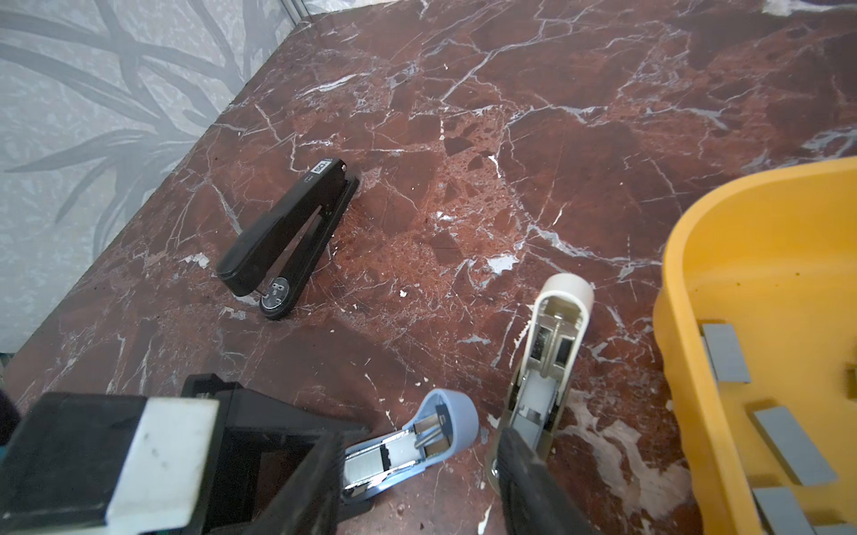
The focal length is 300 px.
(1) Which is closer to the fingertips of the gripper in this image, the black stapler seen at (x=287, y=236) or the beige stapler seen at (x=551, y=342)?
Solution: beige stapler
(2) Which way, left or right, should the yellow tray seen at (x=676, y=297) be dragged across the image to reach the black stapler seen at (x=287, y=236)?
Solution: left
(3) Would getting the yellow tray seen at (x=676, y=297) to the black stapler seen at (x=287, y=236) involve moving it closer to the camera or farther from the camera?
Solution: farther
